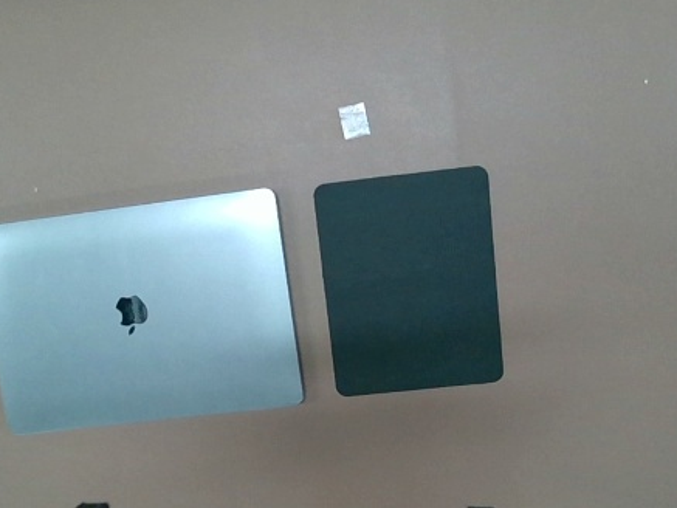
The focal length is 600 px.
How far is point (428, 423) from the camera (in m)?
0.594
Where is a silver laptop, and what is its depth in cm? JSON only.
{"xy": [134, 313], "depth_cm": 58.2}
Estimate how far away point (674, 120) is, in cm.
53.8
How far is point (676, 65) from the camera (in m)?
0.531
